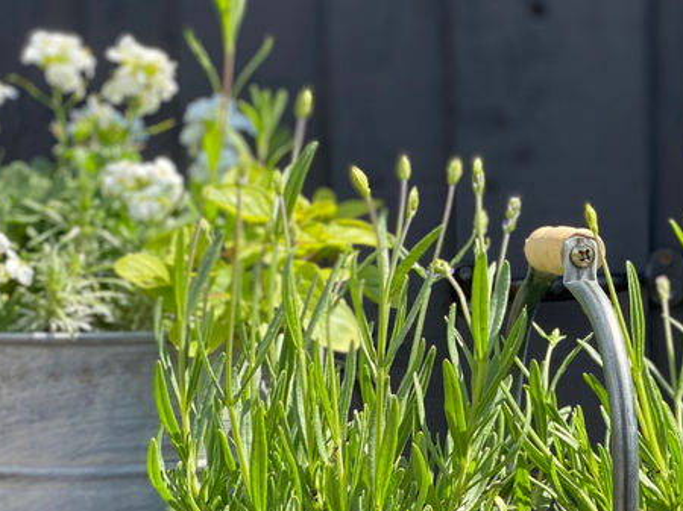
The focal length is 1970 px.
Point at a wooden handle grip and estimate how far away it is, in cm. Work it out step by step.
Position in the image: (551, 247)
Edges: (527, 260), (588, 229)
Size in the image = √((588 − 527)² + (260 − 229)²) = 68 px
Real size ≈ 2.7 cm
Distance = focal length × real size ÷ size in the image = 1970 × 2.7 ÷ 68 = 78.2 cm
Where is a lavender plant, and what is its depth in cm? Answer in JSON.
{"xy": [345, 435], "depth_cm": 80.7}
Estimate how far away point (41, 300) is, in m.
0.99
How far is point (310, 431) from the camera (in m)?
0.81
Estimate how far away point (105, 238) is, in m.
1.06
